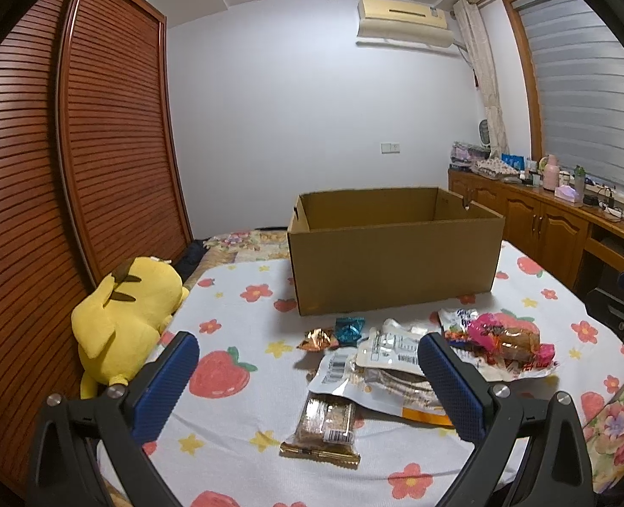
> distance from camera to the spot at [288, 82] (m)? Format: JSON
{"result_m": 1.795}
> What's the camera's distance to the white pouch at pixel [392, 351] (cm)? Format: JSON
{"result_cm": 22.7}
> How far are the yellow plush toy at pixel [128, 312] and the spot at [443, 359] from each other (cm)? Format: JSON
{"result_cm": 67.4}
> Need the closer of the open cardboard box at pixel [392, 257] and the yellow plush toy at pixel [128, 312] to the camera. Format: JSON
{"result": "open cardboard box"}
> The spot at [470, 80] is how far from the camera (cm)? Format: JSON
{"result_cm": 176.9}
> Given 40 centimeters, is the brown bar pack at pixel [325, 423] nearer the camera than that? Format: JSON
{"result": true}
